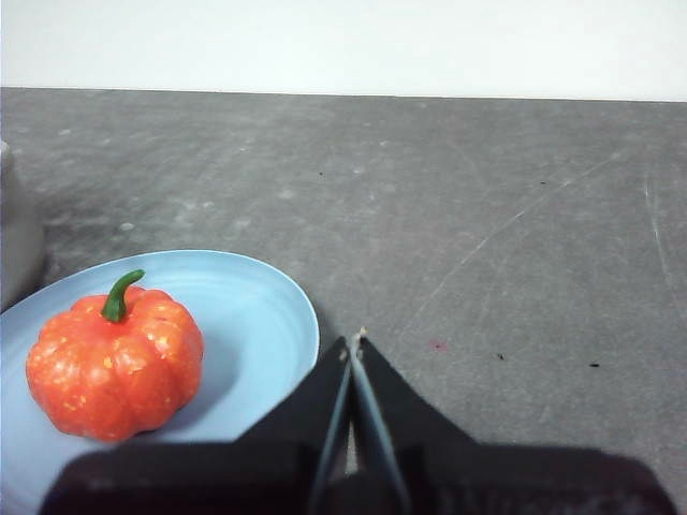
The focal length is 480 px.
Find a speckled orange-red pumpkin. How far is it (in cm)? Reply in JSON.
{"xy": [108, 380], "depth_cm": 21.8}
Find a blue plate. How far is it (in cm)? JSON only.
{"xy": [253, 315], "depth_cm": 32.0}
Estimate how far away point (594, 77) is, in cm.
67.5
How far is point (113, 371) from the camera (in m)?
0.219
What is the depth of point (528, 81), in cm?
69.4
